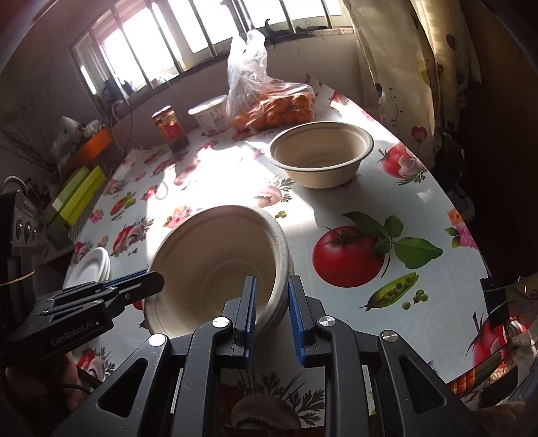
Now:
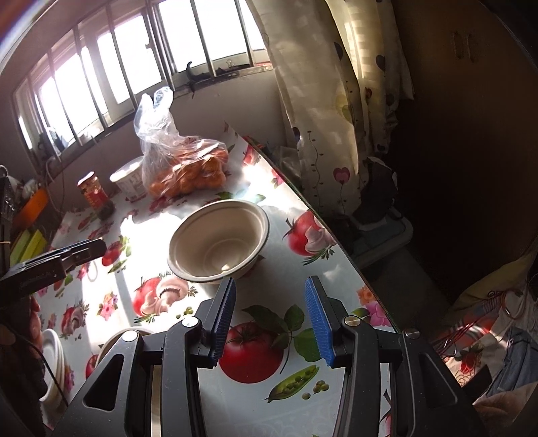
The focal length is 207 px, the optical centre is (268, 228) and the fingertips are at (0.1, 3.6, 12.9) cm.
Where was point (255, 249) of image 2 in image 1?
[358, 156]
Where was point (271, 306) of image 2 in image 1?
[371, 214]
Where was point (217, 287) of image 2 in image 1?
[313, 195]
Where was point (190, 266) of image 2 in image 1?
[291, 164]
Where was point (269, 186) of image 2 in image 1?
[361, 122]
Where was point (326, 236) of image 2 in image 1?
[417, 164]
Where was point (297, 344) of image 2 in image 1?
[397, 250]
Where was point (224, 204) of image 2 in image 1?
[322, 124]
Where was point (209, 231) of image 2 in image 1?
[306, 147]
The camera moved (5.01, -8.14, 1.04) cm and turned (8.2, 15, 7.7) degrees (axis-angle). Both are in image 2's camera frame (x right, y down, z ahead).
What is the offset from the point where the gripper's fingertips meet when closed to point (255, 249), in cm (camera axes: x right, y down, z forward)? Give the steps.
In image 1: (358, 156)
Lens distortion: too large to triangulate
Estimated depth ≈ 20.9 cm
Right of the camera = (x - centre x) · depth / focal length = (255 - 268) · 20.9 / 207 = -1.3 cm
Down from the camera = (y - centre y) · depth / focal length = (249 - 228) · 20.9 / 207 = 2.1 cm
Offset = (right, down, depth) - fingertips = (-1.3, 2.1, 20.9) - (0.1, 3.6, 12.9) = (-1.4, -1.5, 8.0) cm
Between the fingers? no
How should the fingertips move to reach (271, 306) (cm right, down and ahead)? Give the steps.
In image 1: (371, 214)
Lens distortion: too large to triangulate
Estimated depth ≈ 21.6 cm
Right of the camera ≈ 0.4 cm
Down from the camera ≈ 8.6 cm
Offset = (right, down, depth) - fingertips = (0.4, 8.6, 21.6) - (0.1, 3.6, 12.9) = (0.3, 5.0, 8.7) cm
Between the fingers? no
